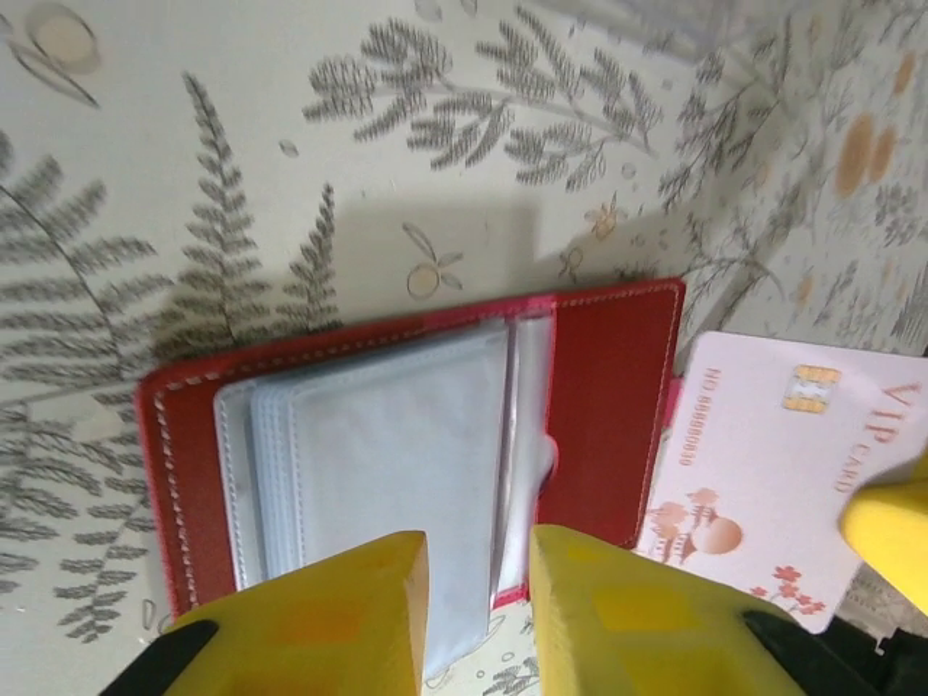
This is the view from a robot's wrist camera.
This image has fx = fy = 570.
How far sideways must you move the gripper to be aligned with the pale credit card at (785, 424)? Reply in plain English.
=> Should be 2.7in to the right.
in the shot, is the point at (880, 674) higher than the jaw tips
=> No.
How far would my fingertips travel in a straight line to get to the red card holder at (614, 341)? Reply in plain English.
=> Estimated at 3.7in.
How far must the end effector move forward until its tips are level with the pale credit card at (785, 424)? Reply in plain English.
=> Something like 1.5in.
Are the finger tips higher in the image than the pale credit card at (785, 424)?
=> No.
